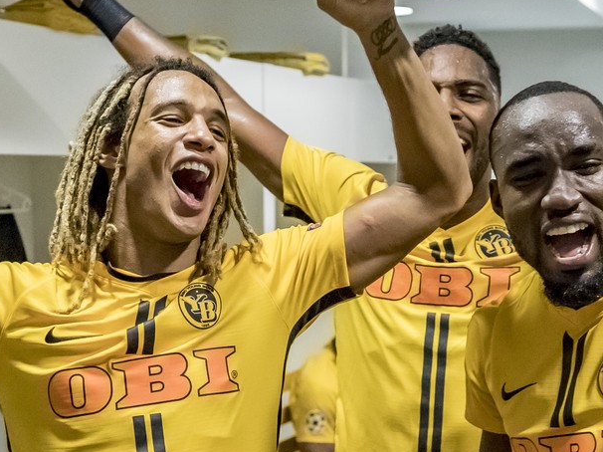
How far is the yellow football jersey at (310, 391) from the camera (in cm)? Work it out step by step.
Endpoints: (331, 339), (324, 444)
Actual size: about 41.5 cm
Size in the image = sqrt((331 - 324)^2 + (444 - 339)^2) = 105 px
Focal length: about 1180 px
Depth = focal length * actual size / size in the image = 1180 * 41.5 / 105 = 466.4 cm
